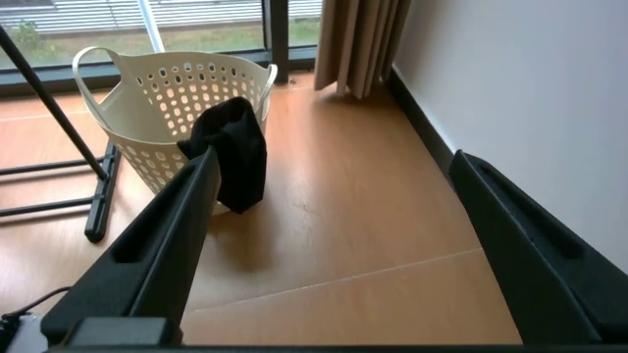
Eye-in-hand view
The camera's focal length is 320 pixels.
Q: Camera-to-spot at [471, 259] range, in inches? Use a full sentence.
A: From the lens, the spot at [471, 259] is about 30.7 in away.
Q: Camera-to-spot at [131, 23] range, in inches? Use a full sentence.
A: From the lens, the spot at [131, 23] is about 43.3 in away.
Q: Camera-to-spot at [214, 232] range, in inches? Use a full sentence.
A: From the lens, the spot at [214, 232] is about 31.1 in away.
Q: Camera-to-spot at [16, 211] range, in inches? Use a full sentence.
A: From the lens, the spot at [16, 211] is about 30.5 in away.
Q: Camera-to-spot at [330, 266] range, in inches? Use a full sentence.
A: From the lens, the spot at [330, 266] is about 29.7 in away.
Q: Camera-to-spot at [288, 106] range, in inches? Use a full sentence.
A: From the lens, the spot at [288, 106] is about 44.0 in away.
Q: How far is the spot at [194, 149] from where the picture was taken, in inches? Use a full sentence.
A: From the viewpoint of this photo, the spot at [194, 149] is 23.9 in away.
